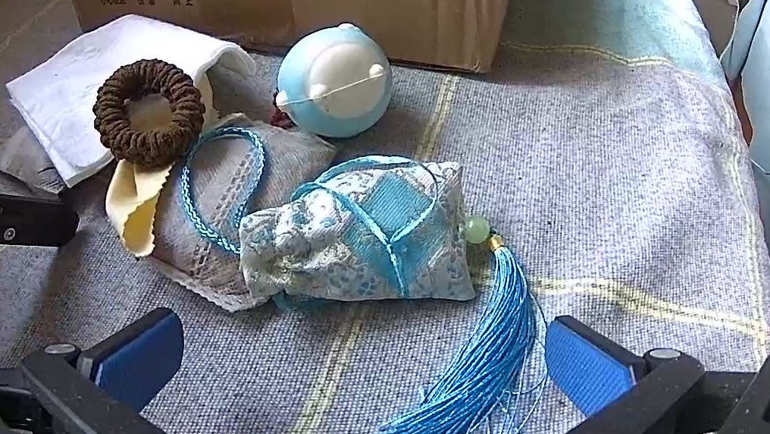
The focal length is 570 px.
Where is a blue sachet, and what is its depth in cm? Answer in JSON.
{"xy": [363, 243], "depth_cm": 17.1}
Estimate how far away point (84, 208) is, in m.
0.217
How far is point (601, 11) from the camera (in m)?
0.318
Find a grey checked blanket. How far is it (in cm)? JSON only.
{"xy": [613, 152], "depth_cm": 22.9}
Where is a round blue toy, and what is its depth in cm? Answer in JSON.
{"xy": [334, 81], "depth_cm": 21.1}
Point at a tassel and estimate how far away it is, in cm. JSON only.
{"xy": [469, 394], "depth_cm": 15.2}
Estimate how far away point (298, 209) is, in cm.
17.3
